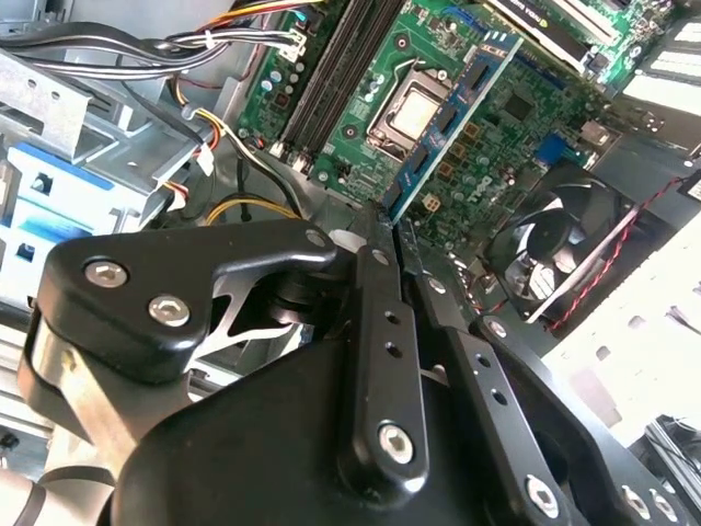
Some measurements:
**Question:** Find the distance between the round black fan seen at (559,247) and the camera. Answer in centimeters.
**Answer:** 27.3 centimetres

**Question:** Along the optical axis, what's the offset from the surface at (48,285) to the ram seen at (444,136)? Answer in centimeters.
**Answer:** 8.5 centimetres

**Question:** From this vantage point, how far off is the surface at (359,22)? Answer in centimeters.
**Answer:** 30.2 centimetres

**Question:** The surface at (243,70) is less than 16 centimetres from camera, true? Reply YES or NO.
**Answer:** NO

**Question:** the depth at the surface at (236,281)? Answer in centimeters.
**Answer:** 9.4 centimetres

